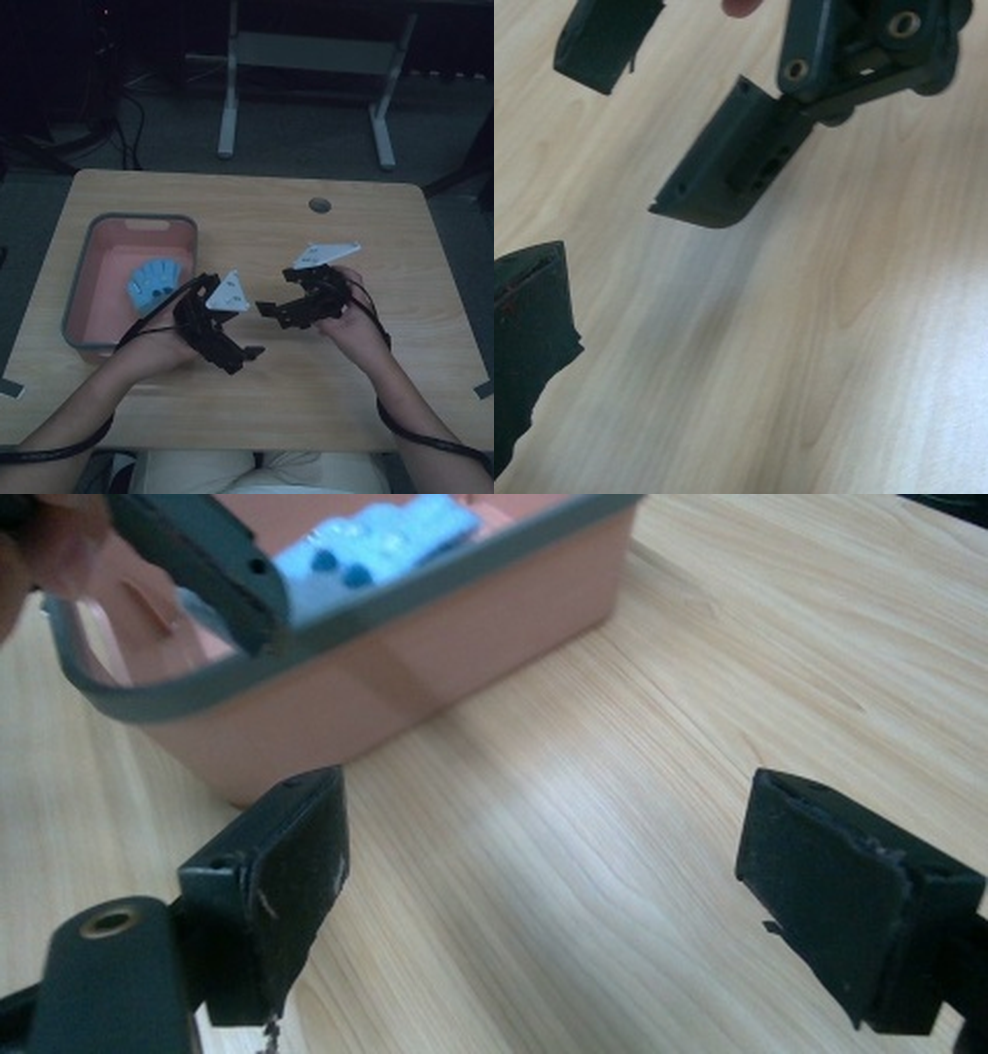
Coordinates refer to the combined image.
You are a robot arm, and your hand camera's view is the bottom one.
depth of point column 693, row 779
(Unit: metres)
0.234 metres
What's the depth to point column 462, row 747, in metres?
0.254 metres
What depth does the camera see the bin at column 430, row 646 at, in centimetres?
22.5 centimetres
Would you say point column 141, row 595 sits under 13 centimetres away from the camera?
Nope
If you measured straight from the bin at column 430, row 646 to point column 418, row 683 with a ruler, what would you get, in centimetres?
2.1 centimetres
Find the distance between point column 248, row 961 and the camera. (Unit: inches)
2.5 inches
